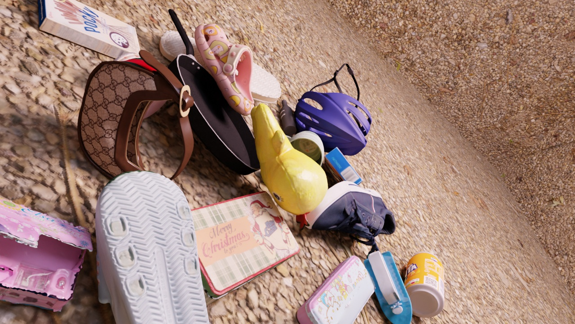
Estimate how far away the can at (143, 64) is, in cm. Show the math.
Edge pixels: (128, 52), (157, 111)
Real size parallel to the image plane ≈ 9.7 cm
Size in the image = √((157 - 128)² + (111 - 52)²) = 66 px
Focal length ≈ 410 px
Depth = focal length · real size / size in the image = 410 · 9.7 / 66 = 60.3 cm
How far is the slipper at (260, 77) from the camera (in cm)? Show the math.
Edge pixels: (160, 38), (281, 93)
Real size parallel to the image plane ≈ 27.5 cm
Size in the image = √((281 - 160)² + (93 - 38)²) = 133 px
Depth = focal length · real size / size in the image = 410 · 27.5 / 133 = 84.8 cm
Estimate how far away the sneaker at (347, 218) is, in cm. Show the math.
Edge pixels: (321, 202), (394, 231)
Real size parallel to the image plane ≈ 15.2 cm
Size in the image = √((394 - 321)² + (231 - 202)²) = 79 px
Depth = focal length · real size / size in the image = 410 · 15.2 / 79 = 78.9 cm
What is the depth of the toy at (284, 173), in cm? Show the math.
Edge pixels: (250, 112), (324, 196)
Real size parallel to the image plane ≈ 17.9 cm
Size in the image = √((324 - 250)² + (196 - 112)²) = 112 px
Depth = focal length · real size / size in the image = 410 · 17.9 / 112 = 65.5 cm
